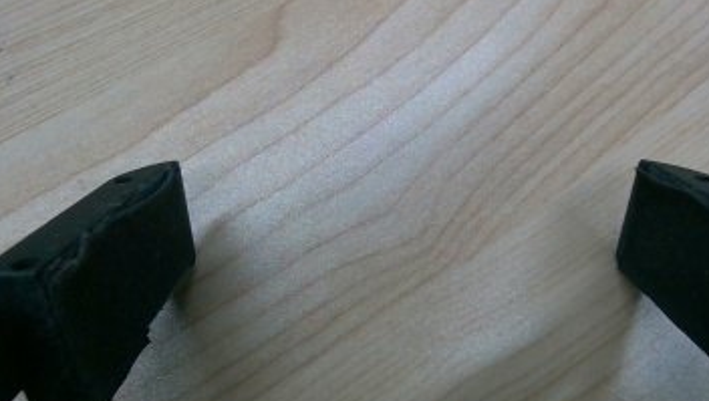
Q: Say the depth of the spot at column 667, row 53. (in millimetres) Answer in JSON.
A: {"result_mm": 112}
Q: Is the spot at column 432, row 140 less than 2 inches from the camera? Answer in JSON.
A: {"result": false}
